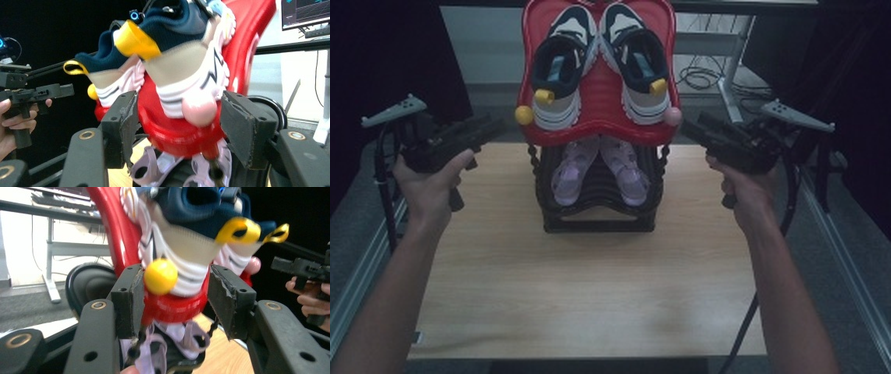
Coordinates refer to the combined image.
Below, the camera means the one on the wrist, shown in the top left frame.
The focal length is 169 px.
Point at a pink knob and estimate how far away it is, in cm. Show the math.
Position in the image: (200, 111)
Edge pixels: (183, 114), (216, 104)
Size in pixels = √((216 - 183)² + (114 - 104)²) = 34 px
Actual size ≈ 2.9 cm
Distance = focal length × actual size / size in pixels = 169 × 2.9 / 34 = 14.4 cm
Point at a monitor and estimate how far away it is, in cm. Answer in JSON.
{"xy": [306, 12], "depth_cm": 118.1}
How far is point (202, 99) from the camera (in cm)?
14.0
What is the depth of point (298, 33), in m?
1.250
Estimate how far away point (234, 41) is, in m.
0.211
